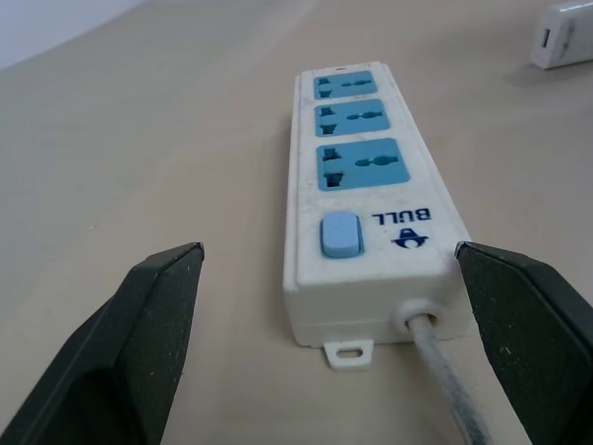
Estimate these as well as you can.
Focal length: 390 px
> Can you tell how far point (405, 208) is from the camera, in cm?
About 12.0 cm from the camera.
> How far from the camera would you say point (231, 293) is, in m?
The camera is 0.146 m from point (231, 293).
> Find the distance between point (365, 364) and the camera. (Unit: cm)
Maybe 11.5 cm.
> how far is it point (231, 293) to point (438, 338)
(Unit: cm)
Straight line: 7.4 cm.
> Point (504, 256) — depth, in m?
Roughly 0.083 m.
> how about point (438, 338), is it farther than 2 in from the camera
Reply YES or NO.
YES
